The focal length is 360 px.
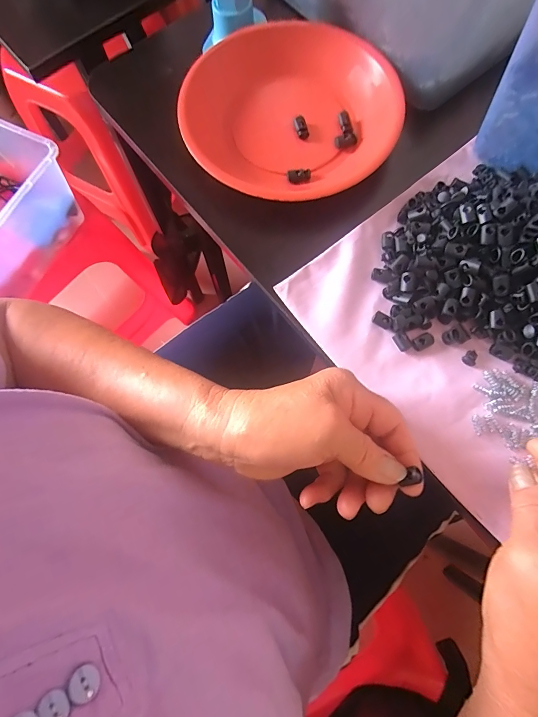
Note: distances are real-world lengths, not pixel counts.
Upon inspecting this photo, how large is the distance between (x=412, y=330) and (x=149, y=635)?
258mm

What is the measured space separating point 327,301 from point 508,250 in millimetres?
137

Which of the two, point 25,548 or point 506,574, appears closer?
point 25,548

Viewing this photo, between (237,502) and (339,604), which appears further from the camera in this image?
(339,604)

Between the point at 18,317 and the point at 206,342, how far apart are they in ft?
0.974

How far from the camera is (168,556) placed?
204 mm

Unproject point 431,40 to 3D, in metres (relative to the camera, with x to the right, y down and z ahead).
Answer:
(0.134, -0.263, 0.300)

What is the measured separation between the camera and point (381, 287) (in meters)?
0.299

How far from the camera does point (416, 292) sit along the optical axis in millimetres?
283

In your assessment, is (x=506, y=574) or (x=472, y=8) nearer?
(x=506, y=574)

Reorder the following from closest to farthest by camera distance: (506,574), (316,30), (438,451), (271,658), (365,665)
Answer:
(506,574), (271,658), (438,451), (316,30), (365,665)

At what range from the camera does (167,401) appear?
0.774 ft

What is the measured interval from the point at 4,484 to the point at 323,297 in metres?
0.238

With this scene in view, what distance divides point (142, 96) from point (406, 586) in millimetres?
692

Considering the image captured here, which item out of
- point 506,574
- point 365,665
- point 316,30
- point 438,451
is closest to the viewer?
point 506,574

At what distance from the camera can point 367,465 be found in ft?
0.725

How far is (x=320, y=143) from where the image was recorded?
0.339 m

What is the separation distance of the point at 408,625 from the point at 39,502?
1.731 ft

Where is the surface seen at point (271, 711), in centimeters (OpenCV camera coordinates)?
(0.2, 18.5, 19.0)

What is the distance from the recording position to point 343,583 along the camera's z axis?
385 mm

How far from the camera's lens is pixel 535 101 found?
257 millimetres

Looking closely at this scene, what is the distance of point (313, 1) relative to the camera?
0.361 metres

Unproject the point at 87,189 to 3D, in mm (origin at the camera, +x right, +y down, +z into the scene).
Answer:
(-507, -471, 1015)
